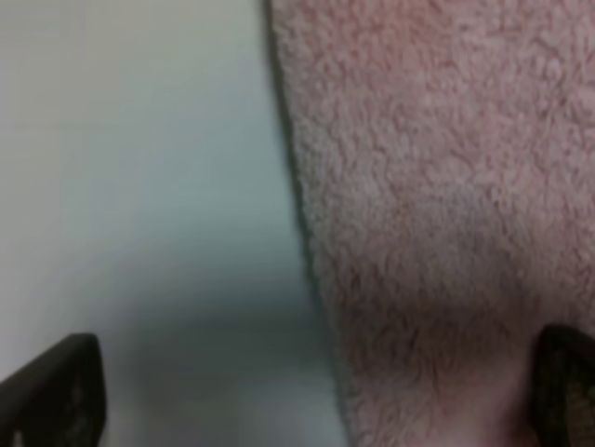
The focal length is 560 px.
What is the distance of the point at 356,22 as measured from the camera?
8.7 centimetres

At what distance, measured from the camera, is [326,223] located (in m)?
0.100

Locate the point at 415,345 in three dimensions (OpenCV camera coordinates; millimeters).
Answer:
(22, 23, 108)

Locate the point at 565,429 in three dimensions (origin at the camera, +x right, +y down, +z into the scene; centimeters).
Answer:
(4.5, 3.5, 9.7)

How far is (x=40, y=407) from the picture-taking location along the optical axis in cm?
8.5

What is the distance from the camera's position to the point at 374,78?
0.089m

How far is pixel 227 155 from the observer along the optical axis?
3.92 inches

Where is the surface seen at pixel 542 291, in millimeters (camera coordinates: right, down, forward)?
(44, 12, 103)

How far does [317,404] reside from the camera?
0.121 metres

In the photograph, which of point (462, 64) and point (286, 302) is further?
point (286, 302)

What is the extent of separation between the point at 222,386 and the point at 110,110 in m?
0.059

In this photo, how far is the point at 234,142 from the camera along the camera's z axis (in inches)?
3.88

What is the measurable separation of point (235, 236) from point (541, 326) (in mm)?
59

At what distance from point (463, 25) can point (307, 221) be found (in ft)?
0.135

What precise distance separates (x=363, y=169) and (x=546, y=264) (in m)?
0.037

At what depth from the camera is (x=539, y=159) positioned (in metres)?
0.094

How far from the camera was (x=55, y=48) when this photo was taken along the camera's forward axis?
0.092m

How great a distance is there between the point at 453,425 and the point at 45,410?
7.5cm

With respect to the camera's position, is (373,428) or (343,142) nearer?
(343,142)
